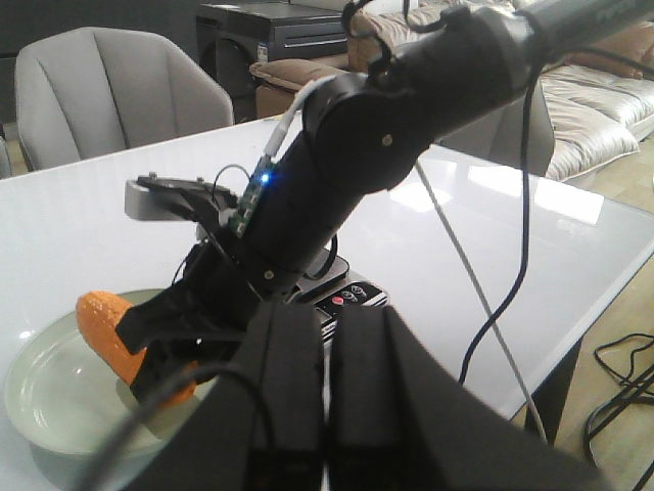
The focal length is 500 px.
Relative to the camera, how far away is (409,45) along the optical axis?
0.997ft

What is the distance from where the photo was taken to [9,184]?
2.605 ft

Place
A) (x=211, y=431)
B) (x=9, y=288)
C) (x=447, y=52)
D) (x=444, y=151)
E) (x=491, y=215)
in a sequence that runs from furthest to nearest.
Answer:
(x=444, y=151) → (x=491, y=215) → (x=9, y=288) → (x=447, y=52) → (x=211, y=431)

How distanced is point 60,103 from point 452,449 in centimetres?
123.0

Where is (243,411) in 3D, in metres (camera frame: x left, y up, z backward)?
(0.012, -0.028, -0.073)

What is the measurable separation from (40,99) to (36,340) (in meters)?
0.779

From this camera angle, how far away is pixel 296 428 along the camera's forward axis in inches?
2.96

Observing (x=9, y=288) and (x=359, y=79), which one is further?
(x=9, y=288)

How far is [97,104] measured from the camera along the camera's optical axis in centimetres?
116.9

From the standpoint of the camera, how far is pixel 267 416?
0.075 meters

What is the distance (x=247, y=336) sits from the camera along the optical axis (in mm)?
96

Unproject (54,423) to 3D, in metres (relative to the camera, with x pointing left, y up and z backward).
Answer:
(0.213, -0.157, -0.395)

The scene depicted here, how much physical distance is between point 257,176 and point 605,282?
1.618 feet

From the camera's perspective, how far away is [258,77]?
203.7 cm

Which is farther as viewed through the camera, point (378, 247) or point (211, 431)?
point (378, 247)

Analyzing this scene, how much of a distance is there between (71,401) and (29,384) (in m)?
0.039

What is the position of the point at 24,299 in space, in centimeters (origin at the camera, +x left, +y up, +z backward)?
(32.9, -8.3, -54.7)

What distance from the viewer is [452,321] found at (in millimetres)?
537

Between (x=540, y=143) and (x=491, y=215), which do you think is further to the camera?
(x=540, y=143)

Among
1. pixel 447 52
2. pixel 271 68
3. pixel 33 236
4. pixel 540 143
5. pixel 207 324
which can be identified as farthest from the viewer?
pixel 271 68

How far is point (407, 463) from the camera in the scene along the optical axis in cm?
7.5

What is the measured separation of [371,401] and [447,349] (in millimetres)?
442

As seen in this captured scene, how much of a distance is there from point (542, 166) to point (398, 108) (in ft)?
3.203
